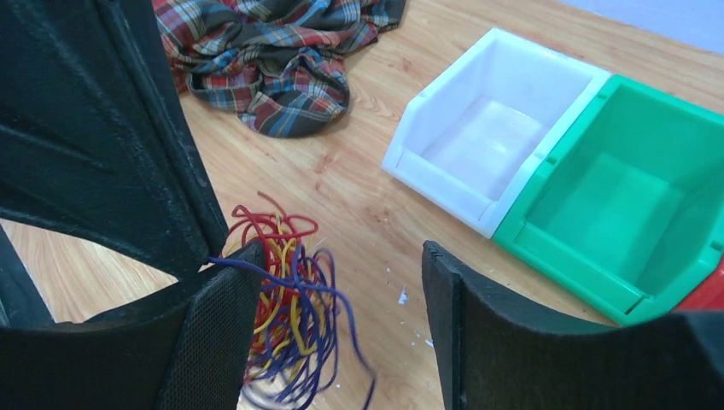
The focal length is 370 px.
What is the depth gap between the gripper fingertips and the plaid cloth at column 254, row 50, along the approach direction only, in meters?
About 0.316 m.
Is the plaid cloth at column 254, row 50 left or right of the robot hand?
The answer is left.
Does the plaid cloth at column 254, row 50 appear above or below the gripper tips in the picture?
In the picture, the plaid cloth at column 254, row 50 is above the gripper tips.
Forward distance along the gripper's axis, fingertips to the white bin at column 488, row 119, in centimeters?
Around 25.4 cm forward.
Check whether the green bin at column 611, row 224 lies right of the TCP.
yes
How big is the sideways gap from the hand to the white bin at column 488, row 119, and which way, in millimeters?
Close to 150 mm right.
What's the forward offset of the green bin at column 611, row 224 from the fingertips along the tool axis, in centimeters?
About 11.8 cm.
